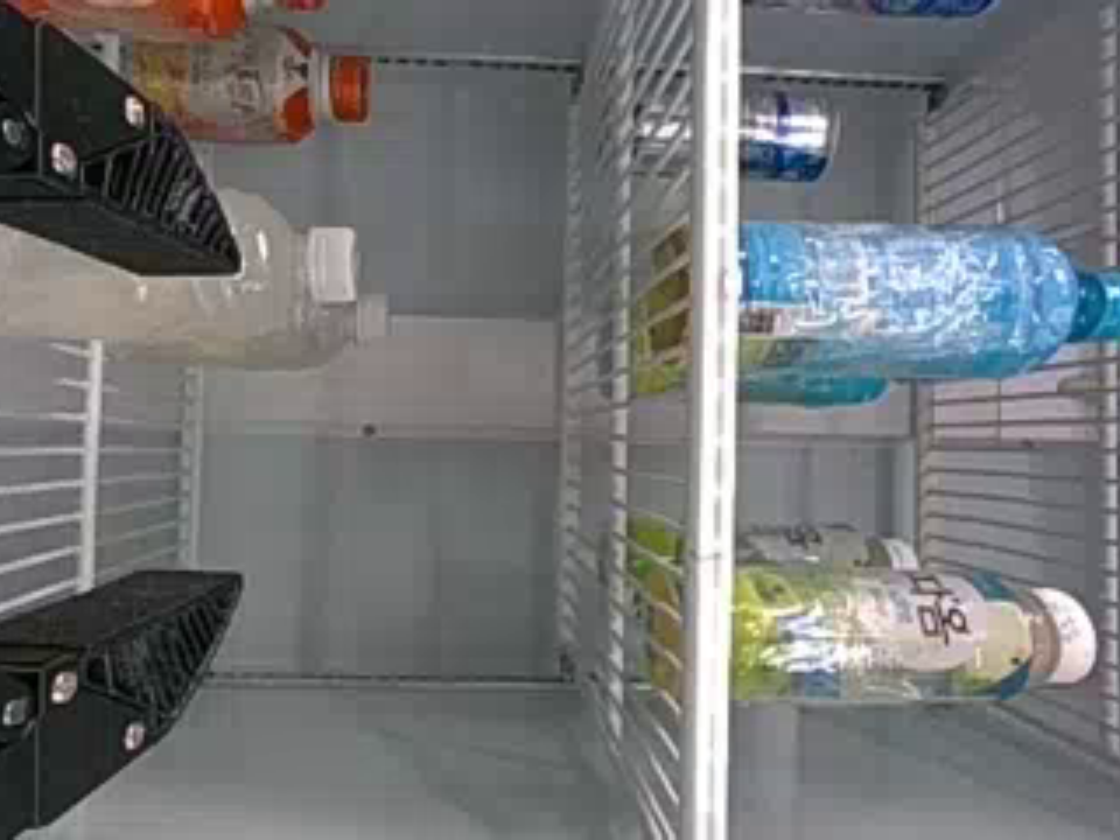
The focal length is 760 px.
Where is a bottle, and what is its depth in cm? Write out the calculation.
Location: (852, 638)
Endpoints: (913, 572), (913, 701)
Size in pixels = 701 − 572 = 129 px
True size ≈ 5.2 cm
Depth = focal length × true size / size in pixels = 760 × 5.2 / 129 = 30.6 cm
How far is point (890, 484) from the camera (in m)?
0.613
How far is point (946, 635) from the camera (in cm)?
30.3
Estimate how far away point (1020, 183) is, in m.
0.534
